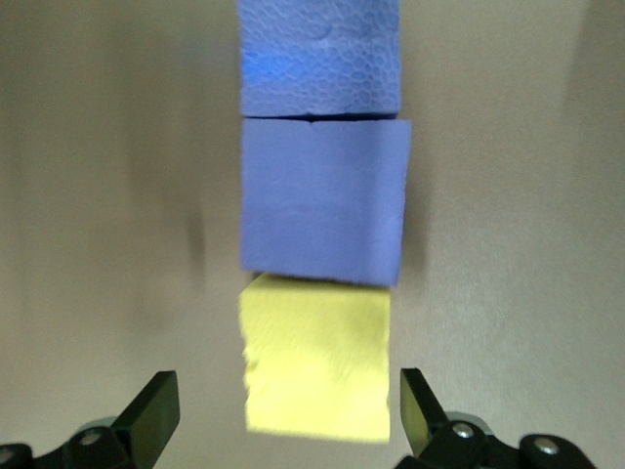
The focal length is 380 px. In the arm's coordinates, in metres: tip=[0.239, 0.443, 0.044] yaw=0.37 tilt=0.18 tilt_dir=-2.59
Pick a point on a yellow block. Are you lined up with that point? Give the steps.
Yellow block: pixel (315, 336)
Where the gripper would land: (289, 373)
Error right in the picture ≈ 0.013 m
Error up in the picture ≈ 0.024 m
Picture right, in the arm's axes = (cos(yaw), sin(yaw)) = (cos(0.37), sin(0.37)) = (0.932, 0.362)
Picture up, in the arm's axes = (-sin(yaw), cos(yaw)) = (-0.362, 0.932)
Move = error right × picture right + error up × picture up = 0.013 × (0.932, 0.362) + 0.024 × (-0.362, 0.932) = (0.003, 0.027) m
New position = tip + move = (0.239, 0.443) + (0.003, 0.027) = (0.242, 0.470) m
Distance to move = √(0.003² + 0.027²) = 0.027 m
Lined up (within 0.02 m)? 0.027 ≥ 0.02, so no
